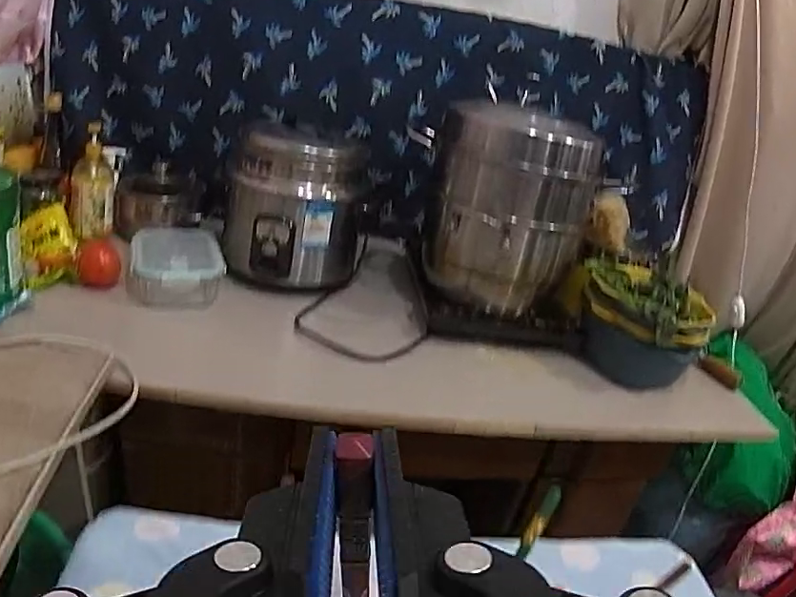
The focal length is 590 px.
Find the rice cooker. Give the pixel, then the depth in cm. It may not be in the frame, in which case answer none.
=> column 295, row 219, 93.7cm
